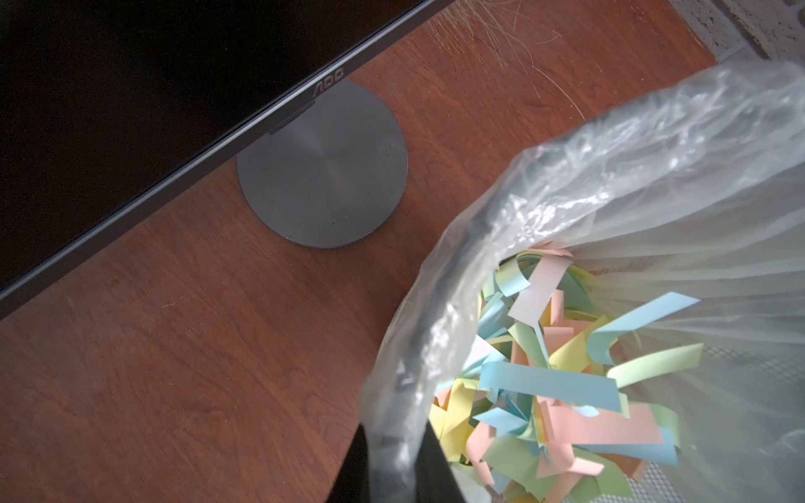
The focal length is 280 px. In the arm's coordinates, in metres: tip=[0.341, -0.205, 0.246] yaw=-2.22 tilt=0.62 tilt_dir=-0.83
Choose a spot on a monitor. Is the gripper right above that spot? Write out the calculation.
Monitor: pixel (141, 89)
Where the gripper would land: (399, 413)
Error right in the picture: about -0.107 m
Error up in the picture: about 0.118 m
Picture right, in the arm's axes = (cos(yaw), sin(yaw)) = (cos(-2.22), sin(-2.22)) = (-0.605, -0.797)
Picture up, in the arm's axes = (-sin(yaw), cos(yaw)) = (0.797, -0.605)
Move = error right * picture right + error up * picture up = -0.107 * (-0.605, -0.797) + 0.118 * (0.797, -0.605) = (0.159, 0.014) m
Target = tip + move = (0.341, -0.205) + (0.159, 0.014) = (0.500, -0.191) m
Length of the move = sqrt(0.159^2 + 0.014^2) = 0.160 m
Lined up (within 0.02 m)? 0.160 >= 0.02, so no
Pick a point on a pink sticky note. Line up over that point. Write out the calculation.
Pink sticky note: pixel (529, 306)
Where the gripper would land: (399, 413)
Error right in the picture: about 0.105 m
Error up in the picture: about 0.030 m
Picture right, in the arm's axes = (cos(yaw), sin(yaw)) = (cos(-2.22), sin(-2.22)) = (-0.605, -0.797)
Picture up, in the arm's axes = (-sin(yaw), cos(yaw)) = (0.797, -0.605)
Move = error right * picture right + error up * picture up = 0.105 * (-0.605, -0.797) + 0.030 * (0.797, -0.605) = (-0.040, -0.102) m
Target = tip + move = (0.341, -0.205) + (-0.040, -0.102) = (0.301, -0.307) m
Length of the move = sqrt((-0.040)^2 + (-0.102)^2) = 0.110 m
Lined up already (within 0.02 m)? 0.110 >= 0.02, so no
